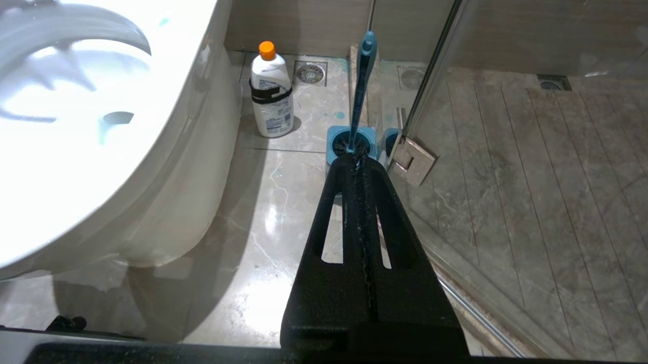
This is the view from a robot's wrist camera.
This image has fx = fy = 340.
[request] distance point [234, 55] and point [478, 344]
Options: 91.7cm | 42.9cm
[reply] 91.7cm
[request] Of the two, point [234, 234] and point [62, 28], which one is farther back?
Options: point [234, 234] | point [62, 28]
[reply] point [234, 234]
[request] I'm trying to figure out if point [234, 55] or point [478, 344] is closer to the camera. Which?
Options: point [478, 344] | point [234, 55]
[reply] point [478, 344]
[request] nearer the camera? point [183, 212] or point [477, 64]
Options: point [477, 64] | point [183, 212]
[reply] point [477, 64]
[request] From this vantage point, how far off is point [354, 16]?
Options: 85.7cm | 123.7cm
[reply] 85.7cm
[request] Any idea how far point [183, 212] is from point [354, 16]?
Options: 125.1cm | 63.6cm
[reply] 63.6cm
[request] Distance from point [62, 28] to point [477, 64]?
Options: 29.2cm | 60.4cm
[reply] 60.4cm
